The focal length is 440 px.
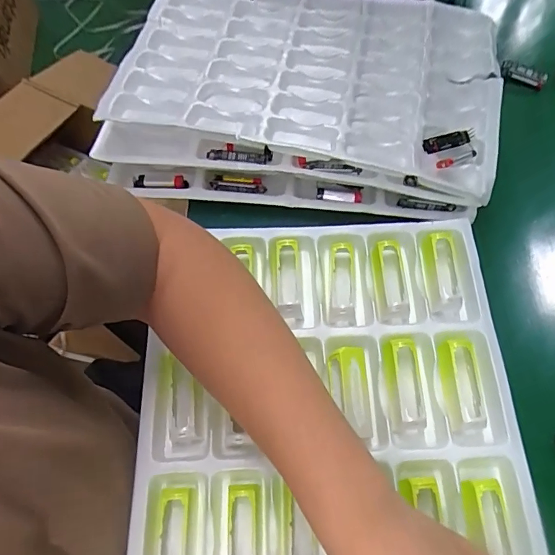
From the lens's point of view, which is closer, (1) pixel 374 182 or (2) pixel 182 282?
(2) pixel 182 282

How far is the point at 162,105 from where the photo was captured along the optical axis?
54.3cm

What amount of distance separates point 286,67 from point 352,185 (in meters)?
0.179

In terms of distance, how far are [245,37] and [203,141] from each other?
204 mm

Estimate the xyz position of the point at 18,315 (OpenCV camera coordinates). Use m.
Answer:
(-0.134, 0.021, 0.236)

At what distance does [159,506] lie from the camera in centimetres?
32.8

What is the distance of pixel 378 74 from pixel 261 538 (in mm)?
538

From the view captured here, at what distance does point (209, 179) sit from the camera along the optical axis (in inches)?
22.42

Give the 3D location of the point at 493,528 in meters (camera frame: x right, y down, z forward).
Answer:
(0.166, 0.192, 0.308)

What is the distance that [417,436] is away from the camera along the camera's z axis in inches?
14.32

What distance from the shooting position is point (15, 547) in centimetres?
21.8

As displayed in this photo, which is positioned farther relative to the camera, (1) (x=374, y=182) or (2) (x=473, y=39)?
(2) (x=473, y=39)

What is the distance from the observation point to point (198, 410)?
362mm

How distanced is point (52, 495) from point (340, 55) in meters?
0.579

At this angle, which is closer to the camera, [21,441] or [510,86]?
[21,441]

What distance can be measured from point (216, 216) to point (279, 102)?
15.4 cm

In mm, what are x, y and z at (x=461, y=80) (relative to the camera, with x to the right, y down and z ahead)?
(238, -251, 577)

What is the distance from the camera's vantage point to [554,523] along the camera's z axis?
1.547 ft

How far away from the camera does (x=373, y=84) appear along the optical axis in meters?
0.564

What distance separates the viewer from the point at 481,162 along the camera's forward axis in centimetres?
52.2

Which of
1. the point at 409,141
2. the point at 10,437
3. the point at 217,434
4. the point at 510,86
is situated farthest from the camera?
the point at 510,86

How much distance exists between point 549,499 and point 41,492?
0.538 metres

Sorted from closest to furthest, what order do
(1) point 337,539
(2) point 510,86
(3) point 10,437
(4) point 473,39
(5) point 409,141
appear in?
(3) point 10,437 → (1) point 337,539 → (5) point 409,141 → (4) point 473,39 → (2) point 510,86
